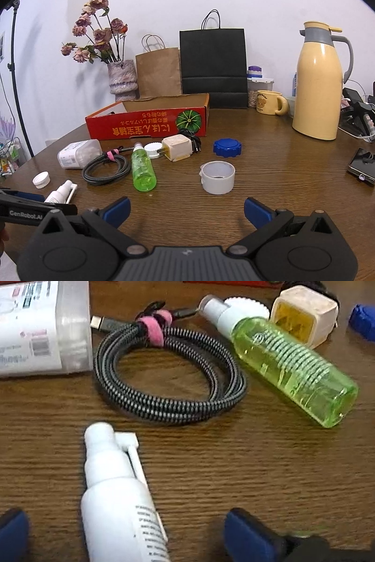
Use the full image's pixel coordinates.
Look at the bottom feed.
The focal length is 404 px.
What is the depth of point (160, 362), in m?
0.257
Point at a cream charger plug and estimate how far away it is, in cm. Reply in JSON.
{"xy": [305, 315], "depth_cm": 26.7}
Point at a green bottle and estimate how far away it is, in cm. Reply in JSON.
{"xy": [291, 366], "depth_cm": 21.8}
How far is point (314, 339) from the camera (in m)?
0.276
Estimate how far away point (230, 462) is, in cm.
19.6
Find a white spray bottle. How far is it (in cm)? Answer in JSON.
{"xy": [127, 530], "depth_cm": 13.3}
